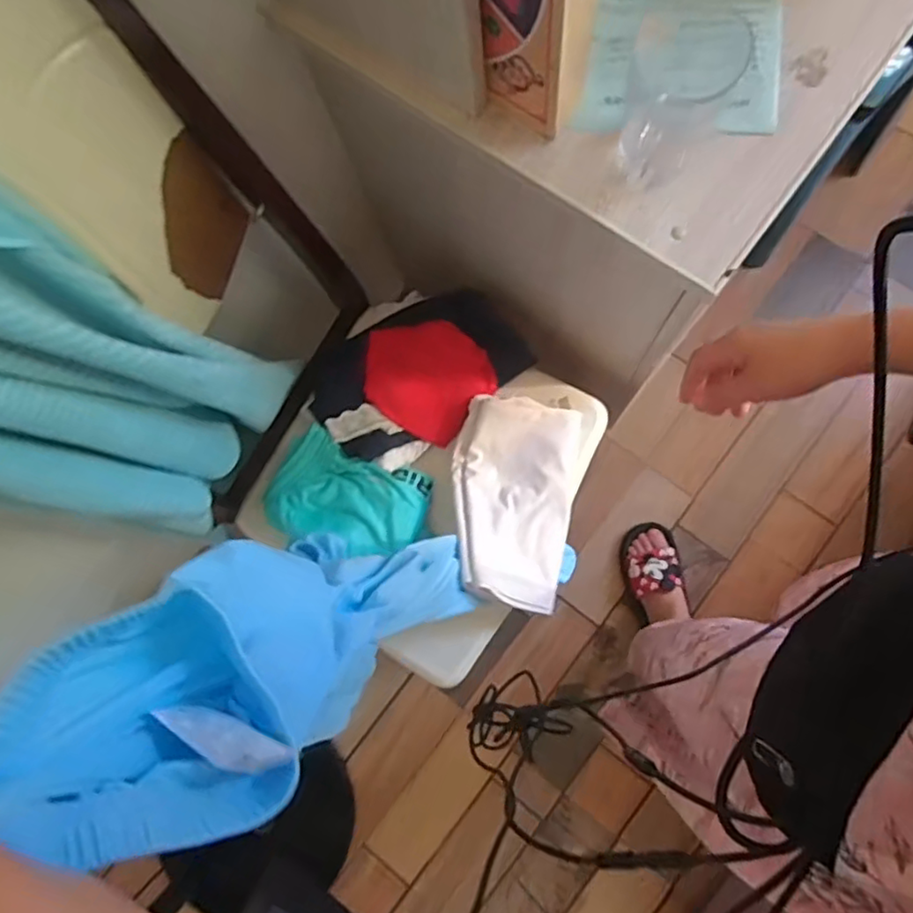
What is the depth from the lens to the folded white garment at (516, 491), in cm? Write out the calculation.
Opposite edges: (525, 396), (493, 600)
True size across the view ~ 26.0 cm
Apparent size = sqrt((525 - 493)**2 + (600 - 396)**2) = 206 px
Focal length ~ 630 px
Distance = focal length * true size / apparent size = 630 * 26.0 / 206 = 79.5 cm
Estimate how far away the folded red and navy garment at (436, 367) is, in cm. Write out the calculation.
Opposite edges: (338, 444), (491, 303)
True size across the view ~ 28.0 cm
Apparent size = sqrt((491 - 338)**2 + (444 - 303)**2) = 208 px
Distance = focal length * true size / apparent size = 630 * 28.0 / 208 = 84.8 cm
